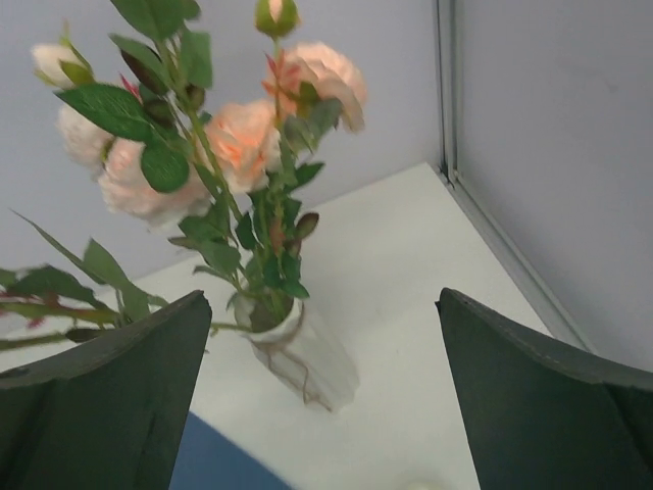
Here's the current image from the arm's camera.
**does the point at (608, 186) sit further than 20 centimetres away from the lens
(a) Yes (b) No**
(a) Yes

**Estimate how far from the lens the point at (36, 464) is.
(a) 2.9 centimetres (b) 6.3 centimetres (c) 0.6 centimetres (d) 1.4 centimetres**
(b) 6.3 centimetres

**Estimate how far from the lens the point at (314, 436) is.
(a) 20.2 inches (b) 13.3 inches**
(a) 20.2 inches

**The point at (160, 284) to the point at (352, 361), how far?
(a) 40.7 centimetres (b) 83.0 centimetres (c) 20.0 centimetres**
(a) 40.7 centimetres

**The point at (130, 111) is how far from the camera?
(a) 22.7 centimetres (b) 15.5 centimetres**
(a) 22.7 centimetres

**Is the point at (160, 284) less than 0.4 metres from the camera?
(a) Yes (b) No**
(b) No

